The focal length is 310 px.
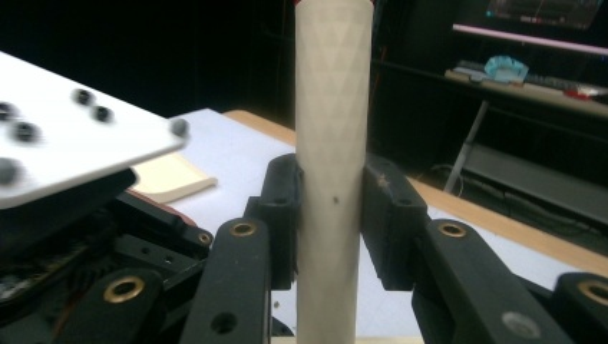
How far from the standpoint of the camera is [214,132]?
0.589 m

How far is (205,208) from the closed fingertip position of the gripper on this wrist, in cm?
31.4

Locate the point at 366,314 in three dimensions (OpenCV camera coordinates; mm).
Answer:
(59, 133, 289)

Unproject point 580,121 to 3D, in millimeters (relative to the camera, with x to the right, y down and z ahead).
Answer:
(808, -148, 904)

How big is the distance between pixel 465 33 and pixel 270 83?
97.4cm

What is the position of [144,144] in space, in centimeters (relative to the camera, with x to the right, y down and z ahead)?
(-5.2, -0.9, 10.0)

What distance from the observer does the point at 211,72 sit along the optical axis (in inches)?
51.98

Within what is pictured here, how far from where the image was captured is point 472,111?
154.5cm

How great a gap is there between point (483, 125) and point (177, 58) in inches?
55.84

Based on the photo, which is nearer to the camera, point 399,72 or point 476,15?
point 399,72

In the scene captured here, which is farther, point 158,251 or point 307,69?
point 158,251

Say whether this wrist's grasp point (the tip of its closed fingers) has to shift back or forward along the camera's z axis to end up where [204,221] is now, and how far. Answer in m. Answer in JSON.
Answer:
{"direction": "forward", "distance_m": 0.260}

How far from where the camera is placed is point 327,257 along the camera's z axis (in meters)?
0.097

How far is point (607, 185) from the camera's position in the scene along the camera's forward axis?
52.36 inches

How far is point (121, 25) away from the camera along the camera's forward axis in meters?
0.964

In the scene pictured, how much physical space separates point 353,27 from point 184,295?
0.255ft

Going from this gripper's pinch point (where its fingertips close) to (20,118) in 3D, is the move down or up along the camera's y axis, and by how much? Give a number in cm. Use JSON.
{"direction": "up", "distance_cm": 2.1}

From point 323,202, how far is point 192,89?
1.301 metres

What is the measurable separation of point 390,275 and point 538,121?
1685 mm

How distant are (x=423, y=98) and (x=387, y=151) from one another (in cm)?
38.9

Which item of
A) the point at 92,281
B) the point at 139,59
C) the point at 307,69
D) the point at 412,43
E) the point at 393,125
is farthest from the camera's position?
the point at 393,125

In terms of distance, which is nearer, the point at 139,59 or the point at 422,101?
the point at 139,59

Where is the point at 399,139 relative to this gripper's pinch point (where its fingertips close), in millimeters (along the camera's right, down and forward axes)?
(568, -199, 1764)

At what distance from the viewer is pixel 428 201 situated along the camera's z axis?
19.54 inches

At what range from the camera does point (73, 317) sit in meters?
0.051

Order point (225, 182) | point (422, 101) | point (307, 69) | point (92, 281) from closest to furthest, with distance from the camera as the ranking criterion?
point (307, 69)
point (92, 281)
point (225, 182)
point (422, 101)

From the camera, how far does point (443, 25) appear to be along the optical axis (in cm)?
149.4
